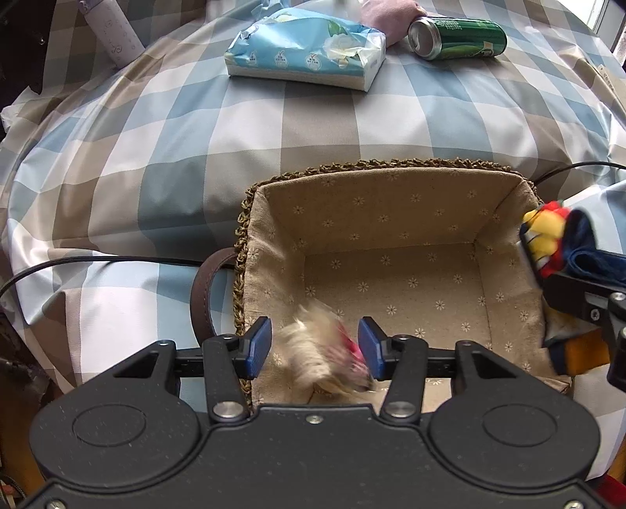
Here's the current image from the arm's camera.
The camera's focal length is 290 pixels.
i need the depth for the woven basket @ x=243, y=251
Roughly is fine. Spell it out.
Eighteen centimetres.
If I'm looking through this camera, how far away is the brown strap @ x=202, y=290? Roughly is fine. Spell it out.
Fifteen centimetres.
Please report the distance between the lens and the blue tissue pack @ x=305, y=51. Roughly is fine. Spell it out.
Twenty-one centimetres.
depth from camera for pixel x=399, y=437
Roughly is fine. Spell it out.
Five centimetres.
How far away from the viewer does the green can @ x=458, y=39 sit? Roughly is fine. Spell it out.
Twenty-three centimetres.
